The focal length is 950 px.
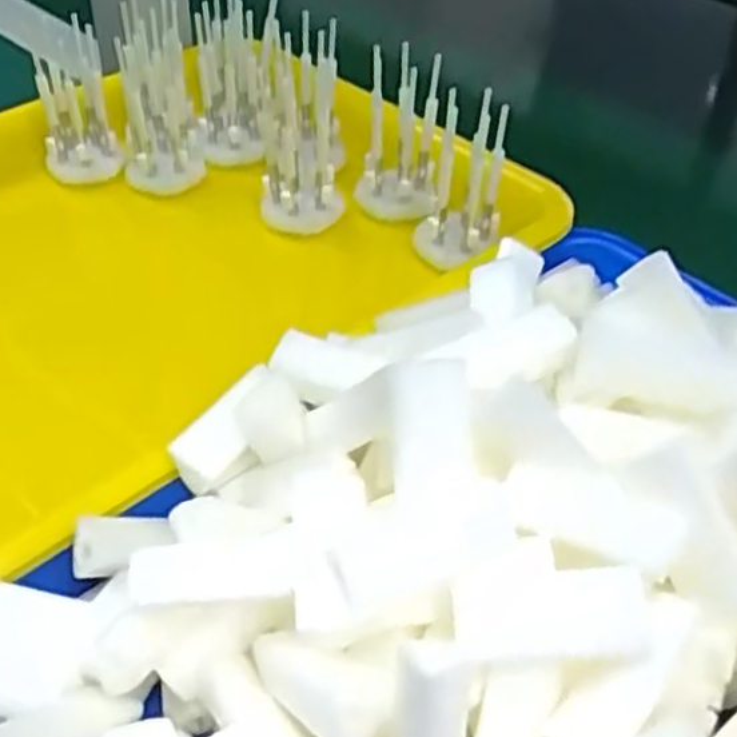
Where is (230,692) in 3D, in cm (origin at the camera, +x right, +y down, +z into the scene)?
(-3.8, 8.9, 25.9)

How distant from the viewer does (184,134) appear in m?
0.480

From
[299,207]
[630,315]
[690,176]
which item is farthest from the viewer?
[690,176]

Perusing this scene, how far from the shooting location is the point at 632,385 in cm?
28.1

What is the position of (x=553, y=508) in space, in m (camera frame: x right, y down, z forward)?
(0.048, 0.037, 0.251)

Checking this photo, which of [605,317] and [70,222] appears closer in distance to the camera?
[605,317]

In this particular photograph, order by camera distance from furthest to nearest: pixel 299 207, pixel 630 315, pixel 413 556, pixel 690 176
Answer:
pixel 690 176 → pixel 299 207 → pixel 630 315 → pixel 413 556

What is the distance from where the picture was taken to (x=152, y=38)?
45.8 centimetres

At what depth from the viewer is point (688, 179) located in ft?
4.979

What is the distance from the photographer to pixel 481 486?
0.252 meters

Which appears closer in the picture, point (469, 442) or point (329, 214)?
point (469, 442)

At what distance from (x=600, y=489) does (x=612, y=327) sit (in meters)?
0.056

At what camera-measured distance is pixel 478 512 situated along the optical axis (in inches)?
9.79

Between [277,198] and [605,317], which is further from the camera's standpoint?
[277,198]

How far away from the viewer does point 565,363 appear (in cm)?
28.1

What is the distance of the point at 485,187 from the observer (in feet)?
1.366

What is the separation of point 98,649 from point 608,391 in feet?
0.523

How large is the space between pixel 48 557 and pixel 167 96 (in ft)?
0.859

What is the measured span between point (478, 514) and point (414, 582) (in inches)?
1.08

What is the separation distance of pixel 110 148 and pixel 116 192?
0.074 feet

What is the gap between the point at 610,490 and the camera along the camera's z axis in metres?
0.253

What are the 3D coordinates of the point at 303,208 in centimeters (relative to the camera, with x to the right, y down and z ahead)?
(-3.0, -7.4, 44.2)

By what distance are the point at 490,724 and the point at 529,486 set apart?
0.201 ft
